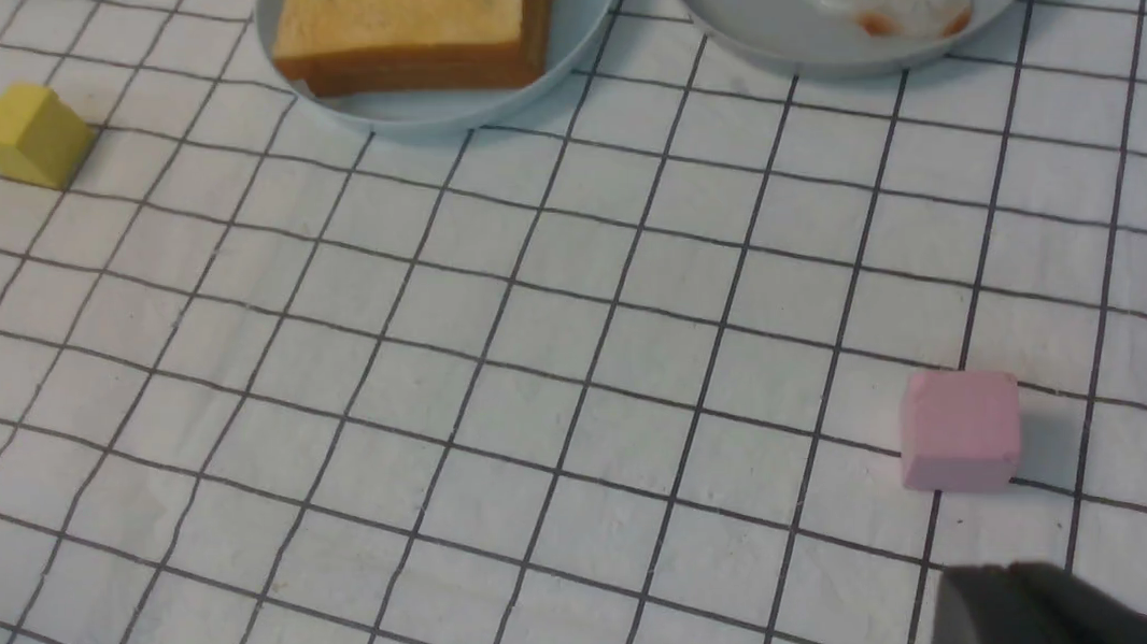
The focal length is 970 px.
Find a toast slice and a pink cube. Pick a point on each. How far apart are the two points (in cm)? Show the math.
Toast slice: at (354, 44), depth ≈ 45.2 cm
Pink cube: at (961, 410), depth ≈ 34.7 cm
Offset across the image ≈ 29.5 cm
Depth offset = 45.2 - 34.7 = 10.5 cm
Total distance = √(offset across the image² + depth offset²) = √(29.5² + 10.5²) = 31.3 cm
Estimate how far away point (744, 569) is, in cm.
37.0
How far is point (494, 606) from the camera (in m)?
0.376
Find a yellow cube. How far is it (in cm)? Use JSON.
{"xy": [24, 127], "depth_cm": 46.6}
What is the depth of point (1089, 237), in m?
0.408
